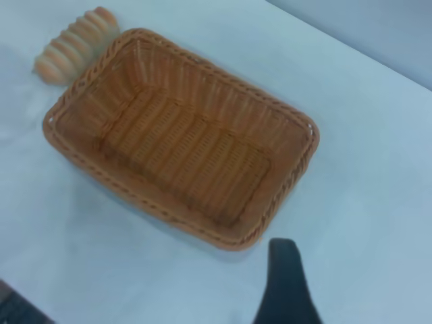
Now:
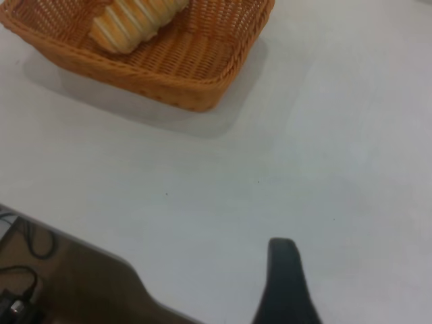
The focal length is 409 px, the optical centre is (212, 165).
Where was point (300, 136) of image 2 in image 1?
[318, 277]
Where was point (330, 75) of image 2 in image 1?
[365, 207]
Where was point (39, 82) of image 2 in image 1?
[78, 170]
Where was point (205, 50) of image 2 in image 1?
[242, 161]
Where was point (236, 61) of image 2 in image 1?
[264, 218]
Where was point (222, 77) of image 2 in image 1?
[246, 238]
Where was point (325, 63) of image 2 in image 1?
[363, 190]
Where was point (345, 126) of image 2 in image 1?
[367, 273]
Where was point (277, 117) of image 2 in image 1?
[300, 249]
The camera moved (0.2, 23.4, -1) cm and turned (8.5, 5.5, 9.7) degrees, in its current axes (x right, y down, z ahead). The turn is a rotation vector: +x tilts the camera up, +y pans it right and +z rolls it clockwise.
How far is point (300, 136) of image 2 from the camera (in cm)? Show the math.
In image 1: (318, 277)
Lens distortion: small
Corrected for the turn = (318, 277) rotated by (-8.5, -5.5, -9.7) degrees = (304, 325)
Parallax in y = 325 − 136 = 189 px
Pixels from centre = 325 − 165 = 160 px
Depth = (focal length × move down − pixels from centre × move ahead) / parallax = (409 × 23.4 − 160 × (-1)) / 189 = (9570.6 − (-160)) / 189 = 9730.6 / 189 = 51.5 cm
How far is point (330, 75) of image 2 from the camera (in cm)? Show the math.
In image 1: (365, 207)
Lens distortion: small
Corrected for the turn = (365, 207) rotated by (-8.5, -5.5, -9.7) degrees = (334, 244)
Parallax in y = 244 − 75 = 169 px
Pixels from centre = 244 − 165 = 79 px
Depth = (focal length × move down − pixels from centre × move ahead) / parallax = (409 × 23.4 − 79 × (-1)) / 169 = (9570.6 − (-79)) / 169 = 9649.6 / 169 = 57.1 cm
